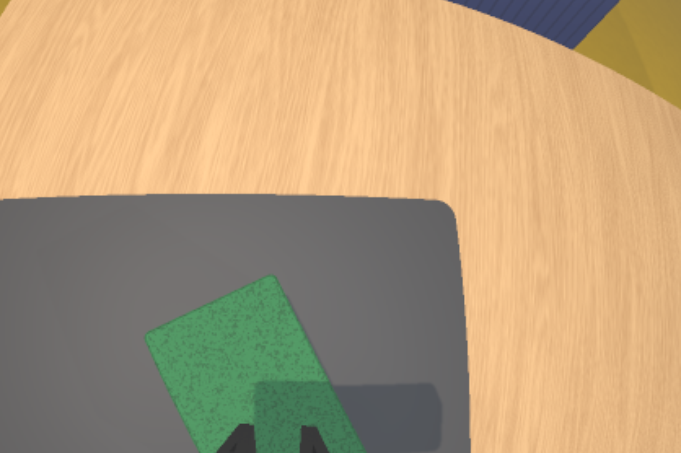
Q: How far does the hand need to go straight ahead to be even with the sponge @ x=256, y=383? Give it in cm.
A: 4.6 centimeters.
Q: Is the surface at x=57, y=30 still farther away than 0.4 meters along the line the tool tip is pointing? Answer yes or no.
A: No.
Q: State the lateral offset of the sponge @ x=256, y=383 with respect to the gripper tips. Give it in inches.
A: Left: 0.5 inches.
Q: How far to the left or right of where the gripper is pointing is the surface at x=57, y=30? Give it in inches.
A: Left: 6.6 inches.
